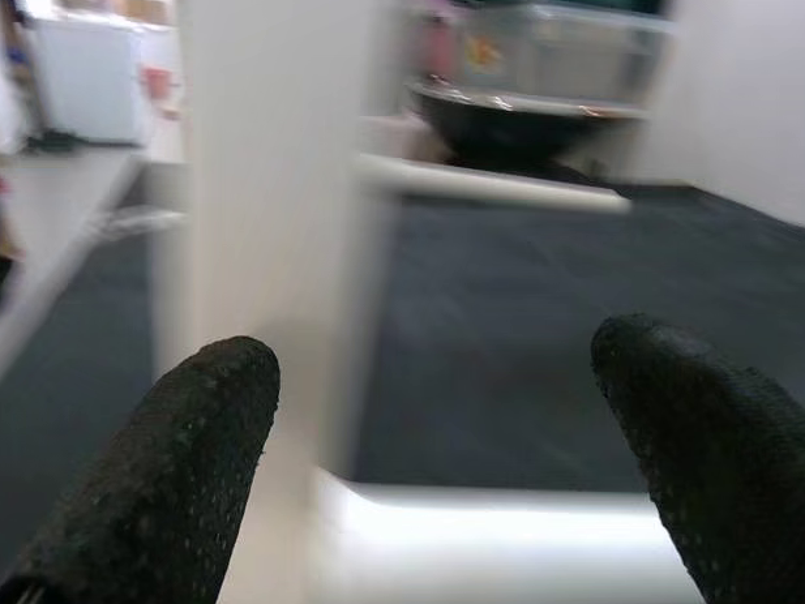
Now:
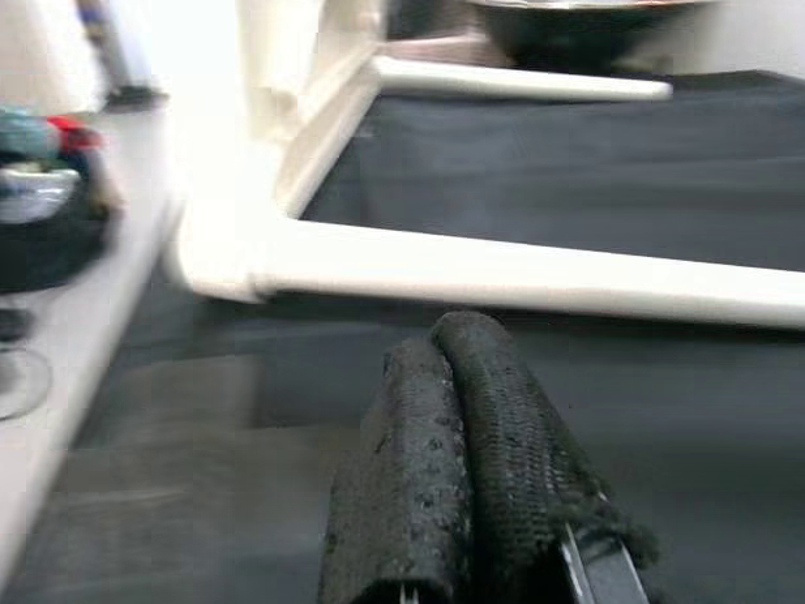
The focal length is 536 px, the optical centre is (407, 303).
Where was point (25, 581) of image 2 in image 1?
out of view
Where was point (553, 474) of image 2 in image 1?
on the gripper
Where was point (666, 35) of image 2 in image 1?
[597, 142]
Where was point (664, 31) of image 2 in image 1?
[596, 139]
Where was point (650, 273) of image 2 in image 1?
hidden
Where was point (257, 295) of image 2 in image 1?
hidden
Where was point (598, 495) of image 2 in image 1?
on the gripper
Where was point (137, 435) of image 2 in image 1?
out of view
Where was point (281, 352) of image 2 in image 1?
out of view
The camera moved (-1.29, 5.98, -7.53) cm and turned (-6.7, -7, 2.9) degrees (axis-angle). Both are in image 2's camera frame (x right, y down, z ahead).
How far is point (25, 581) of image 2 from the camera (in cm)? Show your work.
Match in image 1: out of view, so can't triangulate
Estimated depth ~ 17.5 cm
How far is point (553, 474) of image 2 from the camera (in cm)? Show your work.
Match in image 1: it moves with the camera, so can't triangulate
Estimated depth ~ 5.9 cm
